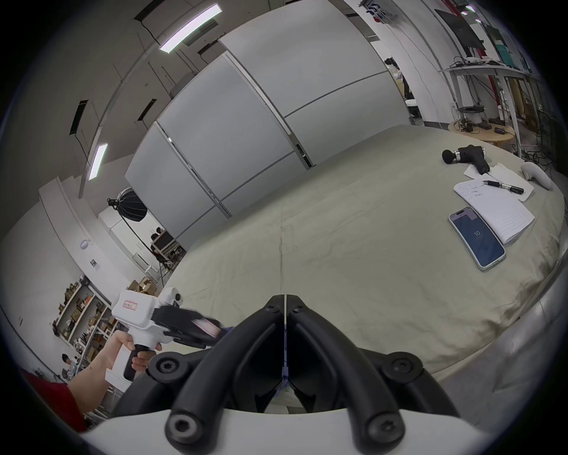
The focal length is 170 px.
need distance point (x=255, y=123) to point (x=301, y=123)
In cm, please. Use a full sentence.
The segment joining point (x=255, y=123) and point (x=301, y=123) has a length of 40.5 centimetres.
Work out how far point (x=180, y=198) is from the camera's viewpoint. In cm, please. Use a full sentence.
Point (x=180, y=198) is at a depth of 171.2 centimetres.
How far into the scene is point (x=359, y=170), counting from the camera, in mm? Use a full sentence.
The distance between the lens and point (x=359, y=170) is 656 millimetres.
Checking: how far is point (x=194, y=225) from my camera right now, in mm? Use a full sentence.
Looking through the camera, point (x=194, y=225) is about 1902 millimetres away.
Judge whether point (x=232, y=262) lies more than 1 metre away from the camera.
No
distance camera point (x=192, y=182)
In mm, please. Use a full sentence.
From where the picture was taken, point (x=192, y=182) is about 1611 millimetres away.
